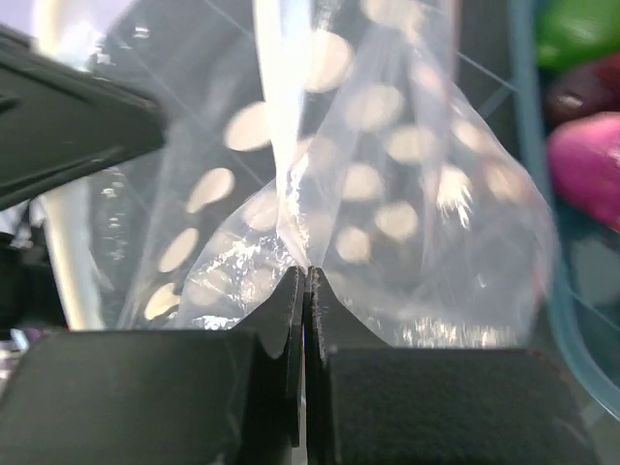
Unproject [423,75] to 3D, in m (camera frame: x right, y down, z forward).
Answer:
(0.103, -0.144, 0.346)

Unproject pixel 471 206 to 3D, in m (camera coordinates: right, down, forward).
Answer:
(0.127, -0.020, 0.301)

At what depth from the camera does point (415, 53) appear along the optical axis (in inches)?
13.89

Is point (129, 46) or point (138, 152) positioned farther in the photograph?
point (129, 46)

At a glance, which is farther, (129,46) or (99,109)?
(129,46)

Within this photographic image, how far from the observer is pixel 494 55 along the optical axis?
34.0 centimetres

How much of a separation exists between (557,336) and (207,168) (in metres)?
0.339

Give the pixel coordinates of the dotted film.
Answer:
(387, 184)

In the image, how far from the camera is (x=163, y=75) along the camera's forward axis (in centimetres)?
44.2

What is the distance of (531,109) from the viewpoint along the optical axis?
25.2cm

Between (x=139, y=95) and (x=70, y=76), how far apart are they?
0.018 m

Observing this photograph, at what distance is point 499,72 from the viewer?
33.6cm

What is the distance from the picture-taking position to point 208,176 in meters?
0.401

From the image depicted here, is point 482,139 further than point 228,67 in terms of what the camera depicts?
No

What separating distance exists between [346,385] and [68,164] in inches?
4.20

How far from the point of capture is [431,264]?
0.976ft

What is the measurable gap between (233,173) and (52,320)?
226 mm

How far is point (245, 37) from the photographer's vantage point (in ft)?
1.379
